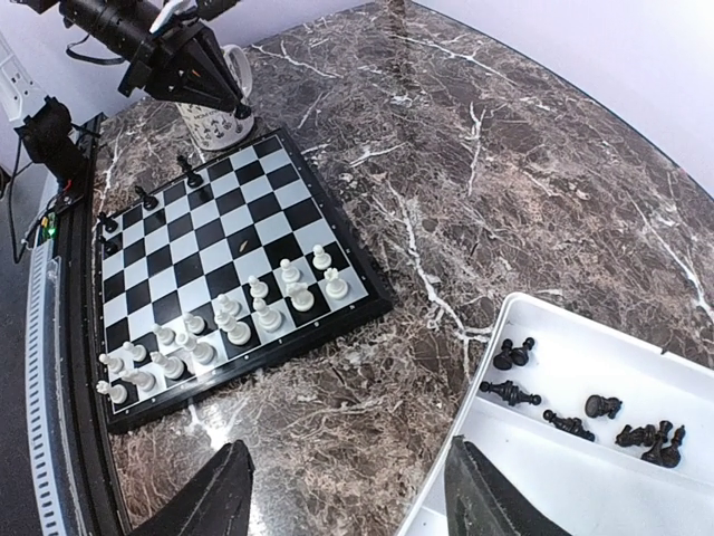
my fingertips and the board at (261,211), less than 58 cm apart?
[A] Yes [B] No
[A]
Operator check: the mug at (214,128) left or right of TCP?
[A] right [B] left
[B]
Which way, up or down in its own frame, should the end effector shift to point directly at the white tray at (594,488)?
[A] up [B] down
[B]
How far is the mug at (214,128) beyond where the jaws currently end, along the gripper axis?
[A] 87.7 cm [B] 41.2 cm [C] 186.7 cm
[B]
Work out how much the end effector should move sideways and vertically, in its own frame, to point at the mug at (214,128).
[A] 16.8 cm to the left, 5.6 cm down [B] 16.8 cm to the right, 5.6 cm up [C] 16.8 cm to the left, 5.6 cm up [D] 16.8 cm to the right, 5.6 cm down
[C]
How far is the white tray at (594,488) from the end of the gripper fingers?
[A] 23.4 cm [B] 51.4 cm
[A]
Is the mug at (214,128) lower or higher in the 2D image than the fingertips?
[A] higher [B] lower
[A]
